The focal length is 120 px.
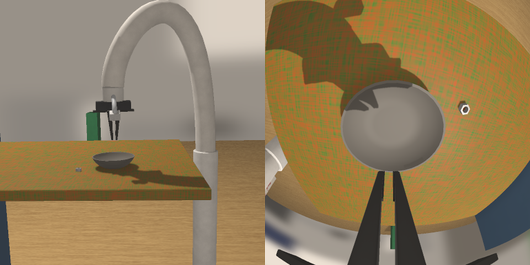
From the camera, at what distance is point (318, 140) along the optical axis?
192mm

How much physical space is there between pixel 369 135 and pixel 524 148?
1.600 feet

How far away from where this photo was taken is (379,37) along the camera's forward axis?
118mm

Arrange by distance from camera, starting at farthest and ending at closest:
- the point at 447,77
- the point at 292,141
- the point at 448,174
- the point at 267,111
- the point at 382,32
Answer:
the point at 267,111 → the point at 448,174 → the point at 292,141 → the point at 447,77 → the point at 382,32

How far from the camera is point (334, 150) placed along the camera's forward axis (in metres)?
0.20

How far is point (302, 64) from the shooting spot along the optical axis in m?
0.12

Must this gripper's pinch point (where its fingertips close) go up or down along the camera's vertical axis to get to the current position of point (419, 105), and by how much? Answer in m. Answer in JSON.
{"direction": "up", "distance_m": 0.075}

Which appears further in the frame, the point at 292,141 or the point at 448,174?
the point at 448,174

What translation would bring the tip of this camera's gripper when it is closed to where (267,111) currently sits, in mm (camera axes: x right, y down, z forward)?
(-1471, -287, 660)

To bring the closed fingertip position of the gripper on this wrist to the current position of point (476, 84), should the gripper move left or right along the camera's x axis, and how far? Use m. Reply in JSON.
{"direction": "right", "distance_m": 0.135}

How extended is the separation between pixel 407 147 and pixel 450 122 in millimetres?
83

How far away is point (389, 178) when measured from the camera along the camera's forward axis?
249mm

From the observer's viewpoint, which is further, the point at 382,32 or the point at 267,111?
the point at 267,111

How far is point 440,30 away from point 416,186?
0.31 metres

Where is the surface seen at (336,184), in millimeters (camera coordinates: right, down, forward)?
(-156, 136, 263)

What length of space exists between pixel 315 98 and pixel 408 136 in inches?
6.35

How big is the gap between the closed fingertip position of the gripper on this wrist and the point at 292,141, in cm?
23.4

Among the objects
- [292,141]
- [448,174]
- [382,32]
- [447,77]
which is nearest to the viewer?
[382,32]

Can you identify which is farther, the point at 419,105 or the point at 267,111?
the point at 267,111

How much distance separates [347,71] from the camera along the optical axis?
138mm

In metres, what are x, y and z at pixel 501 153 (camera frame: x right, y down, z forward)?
(0.284, 0.057, 0.240)

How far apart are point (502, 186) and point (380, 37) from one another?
26.19 inches

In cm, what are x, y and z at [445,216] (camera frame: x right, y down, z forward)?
(22.9, 38.9, 43.4)

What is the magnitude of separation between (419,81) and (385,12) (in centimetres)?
10.9

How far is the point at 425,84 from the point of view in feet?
0.50

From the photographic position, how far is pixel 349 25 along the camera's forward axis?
0.340 ft

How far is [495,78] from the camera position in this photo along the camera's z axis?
0.475 feet
